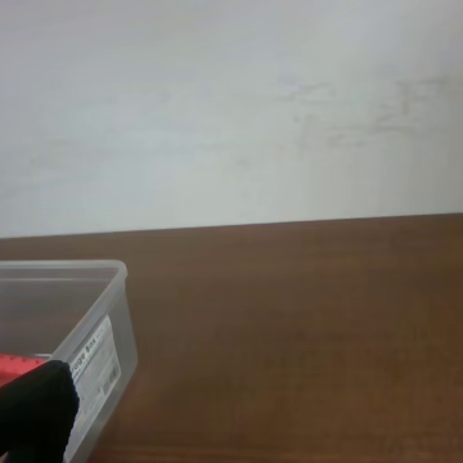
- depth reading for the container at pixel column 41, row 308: 37 cm.
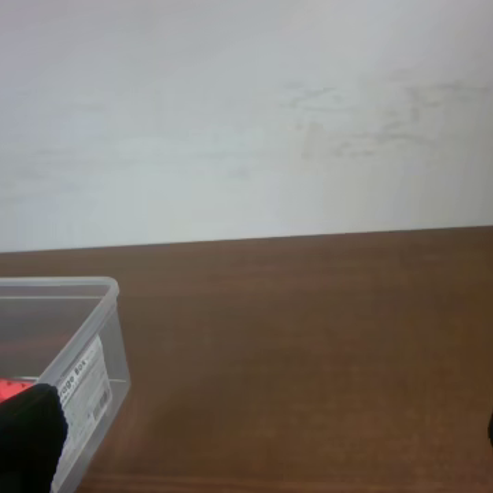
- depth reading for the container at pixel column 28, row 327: 37 cm.
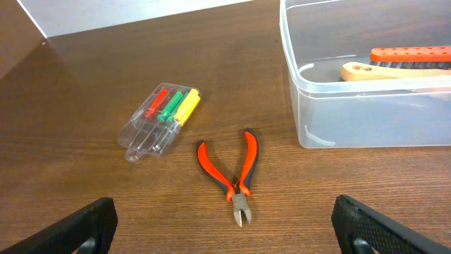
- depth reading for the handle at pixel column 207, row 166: 25 cm.
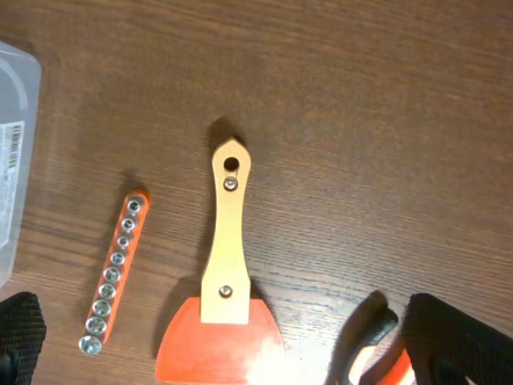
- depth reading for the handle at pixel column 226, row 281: 26 cm.
